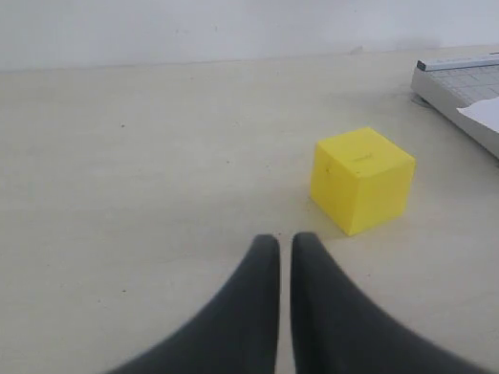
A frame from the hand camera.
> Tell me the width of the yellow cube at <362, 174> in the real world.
Around 0.093 m, I'd say.
